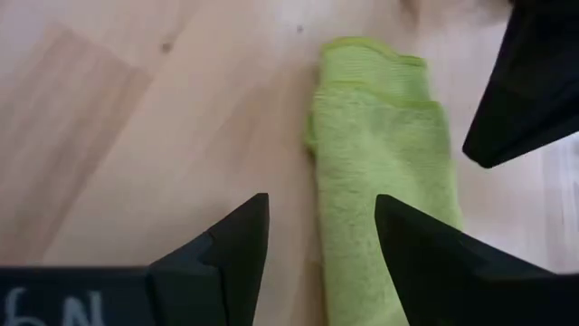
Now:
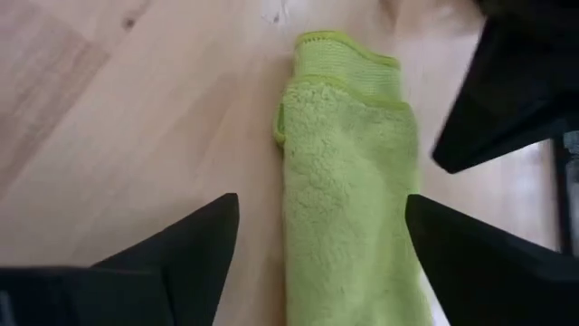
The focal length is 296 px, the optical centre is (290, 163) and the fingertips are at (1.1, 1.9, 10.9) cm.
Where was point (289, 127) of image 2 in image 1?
[320, 133]
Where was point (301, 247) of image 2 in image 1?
[339, 250]
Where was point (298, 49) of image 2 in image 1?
[324, 57]
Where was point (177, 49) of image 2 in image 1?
[211, 66]
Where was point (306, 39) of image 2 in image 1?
[331, 47]
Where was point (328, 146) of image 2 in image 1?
[359, 149]
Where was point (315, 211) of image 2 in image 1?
[351, 215]
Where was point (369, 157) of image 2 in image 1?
[401, 158]
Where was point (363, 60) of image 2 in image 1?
[388, 62]
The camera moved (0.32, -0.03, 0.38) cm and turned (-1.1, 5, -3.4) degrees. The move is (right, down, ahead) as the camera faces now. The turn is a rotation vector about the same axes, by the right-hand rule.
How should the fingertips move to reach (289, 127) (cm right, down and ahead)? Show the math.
In image 1: (320, 133)
Lens distortion: small
With the camera's turn undone = (320, 133) rotated by (1.1, -5, 3.4) degrees = (296, 128)
Disparity in x = 296 - 289 = 7 px, too small to triangulate
Depth ≈ 13.7 cm
Right of the camera = (x - centre x) × depth / focal length = (289 - 290) × 13.7 / 296 = 0.0 cm
Down from the camera = (y - centre y) × depth / focal length = (127 - 163) × 13.7 / 296 = -1.7 cm
Offset = (right, down, depth) - fingertips = (0.0, -1.7, 13.7) - (1.1, 1.9, 10.9) = (-1.1, -3.6, 2.8) cm
If I closed now, would that point be between the fingertips? no
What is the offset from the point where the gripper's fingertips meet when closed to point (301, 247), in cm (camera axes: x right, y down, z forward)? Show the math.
In image 1: (339, 250)
Lens distortion: small
With the camera's turn undone = (339, 250) rotated by (1.1, -5, 3.4) degrees = (308, 245)
Disparity in x = 308 - 301 = 7 px, too small to triangulate
Depth ≈ 12.9 cm
Right of the camera = (x - centre x) × depth / focal length = (301 - 290) × 12.9 / 296 = 0.5 cm
Down from the camera = (y - centre y) × depth / focal length = (247 - 163) × 12.9 / 296 = 3.7 cm
Offset = (right, down, depth) - fingertips = (0.5, 3.7, 12.9) - (1.1, 1.9, 10.9) = (-0.6, 1.8, 2.0) cm
If I closed now, would that point be between the fingertips? no
